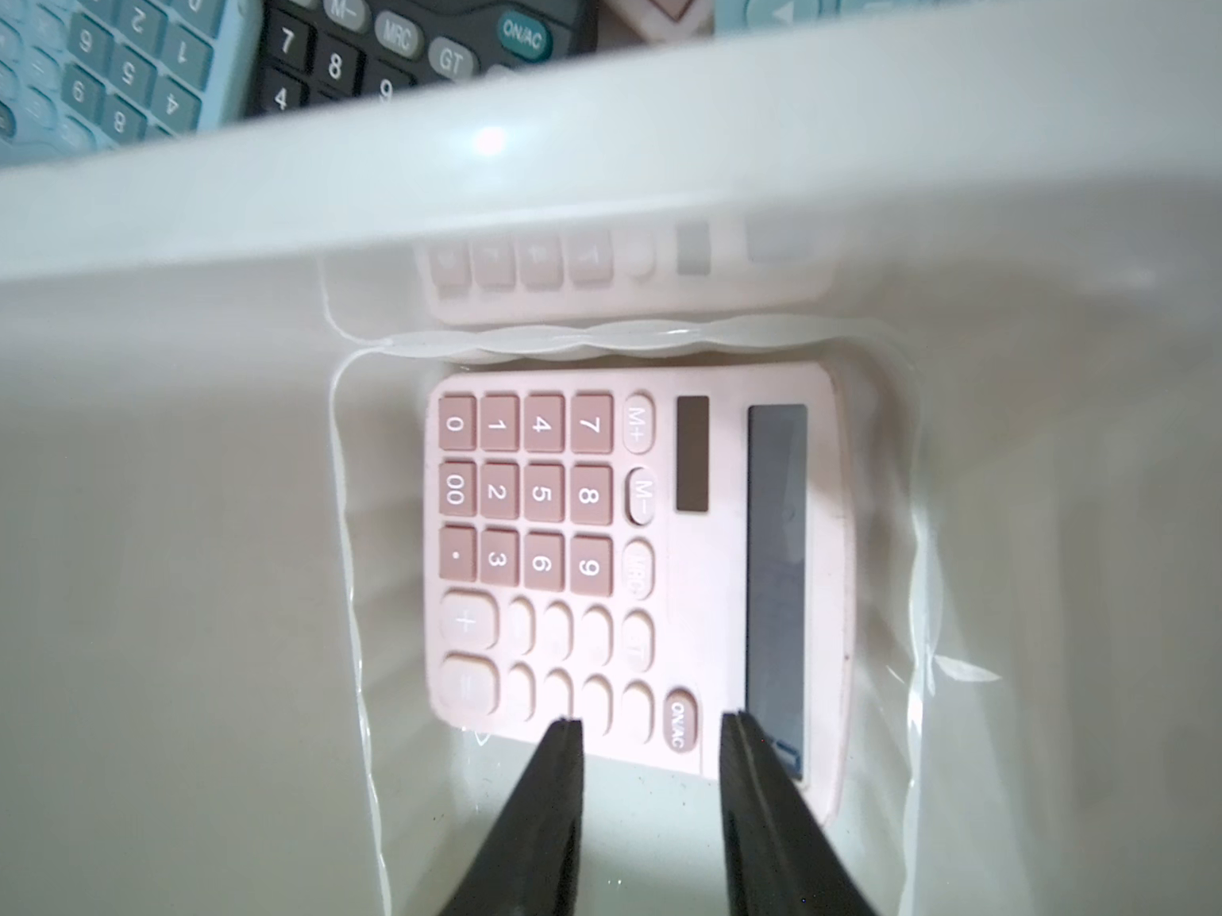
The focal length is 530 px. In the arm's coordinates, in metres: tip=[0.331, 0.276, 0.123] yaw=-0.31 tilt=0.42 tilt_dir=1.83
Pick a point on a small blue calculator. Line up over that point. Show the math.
Small blue calculator: pixel (116, 60)
Spot straight below the gripper: (703, 593)
Offset right in the picture ≈ -0.215 m
Offset up in the picture ≈ 0.164 m
Picture right, in the arm's axes = (cos(yaw), sin(yaw)) = (cos(-0.31), sin(-0.31)) = (0.952, -0.305)
Picture up, in the arm's axes = (-sin(yaw), cos(yaw)) = (0.305, 0.952)
Move = offset right * picture right + offset up * picture up = -0.215 * (0.952, -0.305) + 0.164 * (0.305, 0.952) = (-0.155, 0.222) m
Goal = tip + move = (0.331, 0.276) + (-0.155, 0.222) = (0.176, 0.498) m
Length of the move = sqrt((-0.155)^2 + 0.222^2) = 0.271 m
Already lined up (within 0.02 m)? 0.271 >= 0.02, so no
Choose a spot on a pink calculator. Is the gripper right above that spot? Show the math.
Pink calculator: pixel (640, 517)
Spot straight below the gripper: (703, 593)
Offset right in the picture ≈ -0.021 m
Offset up in the picture ≈ 0.020 m
Picture right, in the arm's axes = (cos(yaw), sin(yaw)) = (cos(-0.31), sin(-0.31)) = (0.952, -0.305)
Picture up, in the arm's axes = (-sin(yaw), cos(yaw)) = (0.305, 0.952)
Move = offset right * picture right + offset up * picture up = -0.021 * (0.952, -0.305) + 0.020 * (0.305, 0.952) = (-0.014, 0.025) m
Goal = tip + move = (0.331, 0.276) + (-0.014, 0.025) = (0.317, 0.301) m
Length of the move = sqrt((-0.014)^2 + 0.025^2) = 0.029 m
Lined up (within 0.02 m)? 0.029 >= 0.02, so no
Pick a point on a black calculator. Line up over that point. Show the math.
Black calculator: pixel (375, 37)
Spot straight below the gripper: (703, 593)
Offset right in the picture ≈ -0.114 m
Offset up in the picture ≈ 0.165 m
Picture right, in the arm's axes = (cos(yaw), sin(yaw)) = (cos(-0.31), sin(-0.31)) = (0.952, -0.305)
Picture up, in the arm's axes = (-sin(yaw), cos(yaw)) = (0.305, 0.952)
Move = offset right * picture right + offset up * picture up = -0.114 * (0.952, -0.305) + 0.165 * (0.305, 0.952) = (-0.058, 0.192) m
Goal = tip + move = (0.331, 0.276) + (-0.058, 0.192) = (0.273, 0.468) m
Length of the move = sqrt((-0.058)^2 + 0.192^2) = 0.201 m
Already lined up (within 0.02 m)? 0.201 >= 0.02, so no
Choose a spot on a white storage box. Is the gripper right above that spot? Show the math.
White storage box: pixel (148, 477)
Spot straight below the gripper: (703, 593)
Offset right in the picture ≈ -0.124 m
Offset up in the picture ≈ 0.038 m
Picture right, in the arm's axes = (cos(yaw), sin(yaw)) = (cos(-0.31), sin(-0.31)) = (0.952, -0.305)
Picture up, in the arm's axes = (-sin(yaw), cos(yaw)) = (0.305, 0.952)
Move = offset right * picture right + offset up * picture up = -0.124 * (0.952, -0.305) + 0.038 * (0.305, 0.952) = (-0.106, 0.074) m
Goal = tip + move = (0.331, 0.276) + (-0.106, 0.074) = (0.225, 0.350) m
Length of the move = sqrt((-0.106)^2 + 0.074^2) = 0.129 m
Lined up (within 0.02 m)? 0.129 >= 0.02, so no
